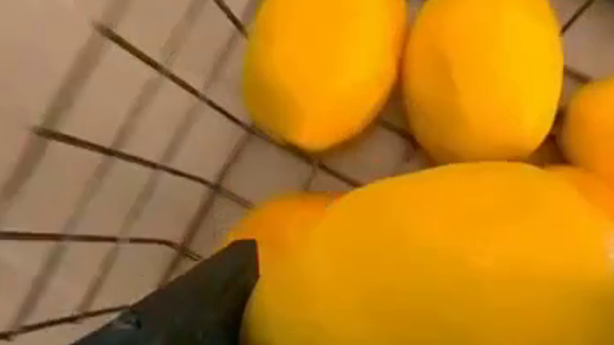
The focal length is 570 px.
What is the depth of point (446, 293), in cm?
7.5
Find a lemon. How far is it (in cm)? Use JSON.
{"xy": [460, 319], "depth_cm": 7.4}
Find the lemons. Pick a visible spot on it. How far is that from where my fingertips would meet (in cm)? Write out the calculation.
Where the fingertips would meet: pixel (434, 264), depth ≈ 10.9 cm
Lemons: pixel (481, 62), depth ≈ 17.0 cm
Ahead = object depth - fingertip depth = 17.0 - 10.9 = 6.1 cm
Right of the fingertips ≈ 2.0 cm
Down from the fingertips ≈ -5.0 cm
Distance = √(ahead² + right² + down²) = √(6.1² + 2.0² + (-5.0)²) = 8.1 cm
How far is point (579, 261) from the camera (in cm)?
7.6
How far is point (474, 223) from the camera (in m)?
0.08
